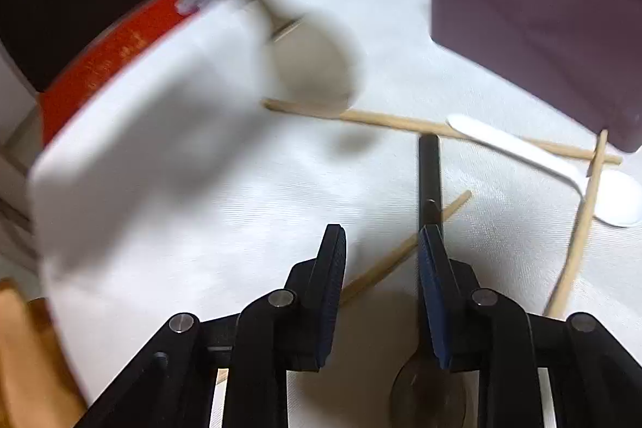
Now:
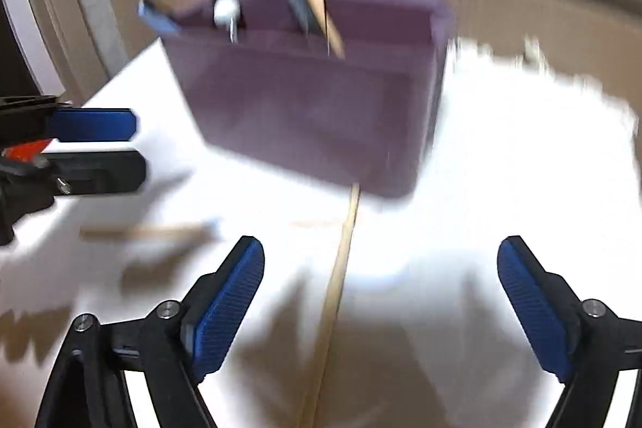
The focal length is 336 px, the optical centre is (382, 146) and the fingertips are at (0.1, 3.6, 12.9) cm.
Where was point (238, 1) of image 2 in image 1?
out of view
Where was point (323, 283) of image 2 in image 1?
[568, 211]
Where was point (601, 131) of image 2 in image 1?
out of view
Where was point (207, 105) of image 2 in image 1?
[466, 5]
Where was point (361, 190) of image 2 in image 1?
[607, 138]
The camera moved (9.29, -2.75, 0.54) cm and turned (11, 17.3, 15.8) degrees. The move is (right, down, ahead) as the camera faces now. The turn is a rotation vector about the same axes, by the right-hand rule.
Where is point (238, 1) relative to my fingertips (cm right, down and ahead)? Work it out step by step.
In image 1: out of view, so can't triangulate
Depth ≈ 22.9 cm
Right of the camera ≈ -11.3 cm
Down from the camera ≈ -11.4 cm
Offset = (right, down, depth) - fingertips = (-11.3, -11.4, 22.9) - (0.1, 3.6, 12.9) = (-11.4, -15.0, 10.0) cm
Is that point where the fingertips would close? no
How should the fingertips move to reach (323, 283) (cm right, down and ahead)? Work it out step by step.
In image 1: (568, 211)
Lens distortion: too large to triangulate
Depth ≈ 17.0 cm
Right of the camera ≈ -3.2 cm
Down from the camera ≈ 7.5 cm
Offset = (right, down, depth) - fingertips = (-3.2, 7.5, 17.0) - (0.1, 3.6, 12.9) = (-3.3, 3.9, 4.1) cm
Is that point where the fingertips would close? no
